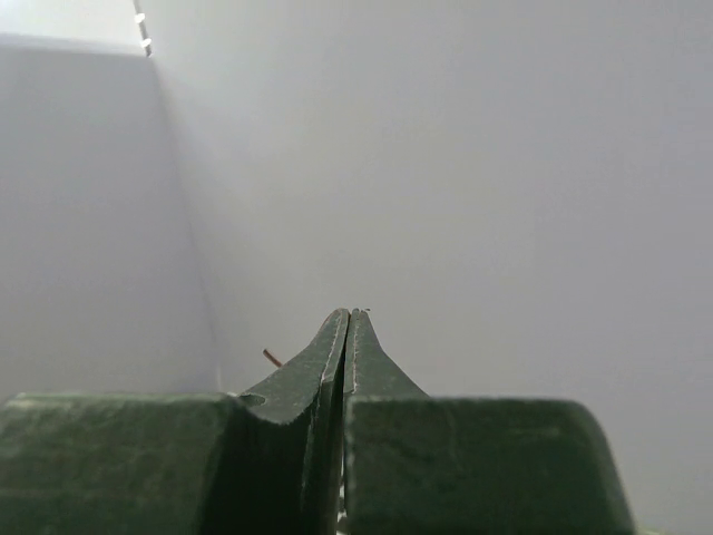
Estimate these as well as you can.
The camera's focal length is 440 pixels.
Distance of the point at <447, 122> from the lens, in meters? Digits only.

0.711

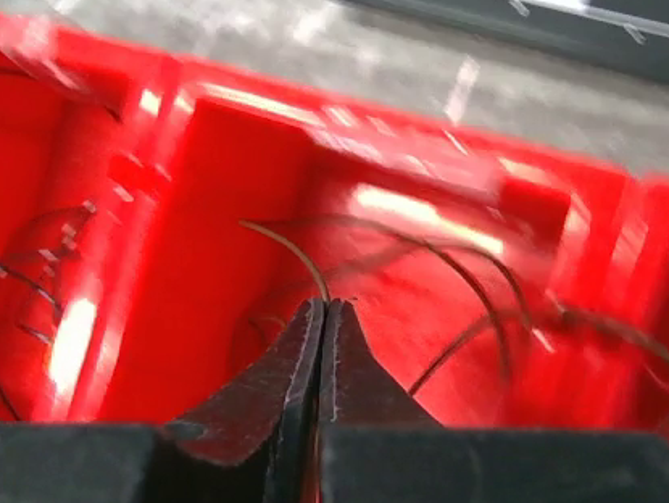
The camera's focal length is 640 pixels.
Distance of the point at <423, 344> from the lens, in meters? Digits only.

0.220

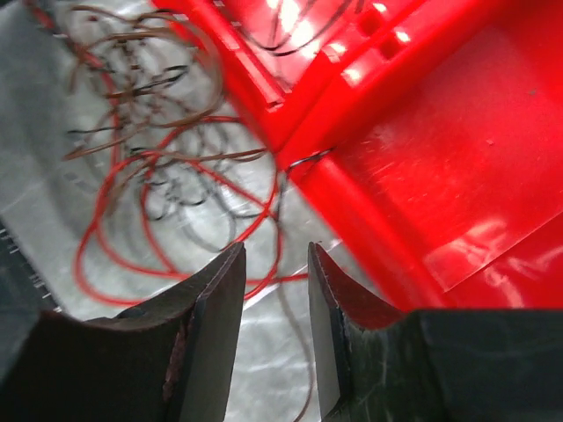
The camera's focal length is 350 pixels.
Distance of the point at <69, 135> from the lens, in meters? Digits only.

0.215

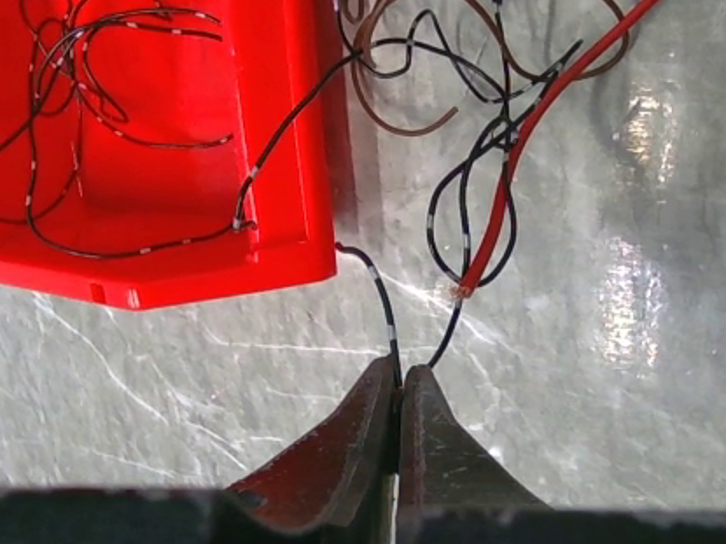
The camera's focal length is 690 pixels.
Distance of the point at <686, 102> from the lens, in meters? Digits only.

0.188

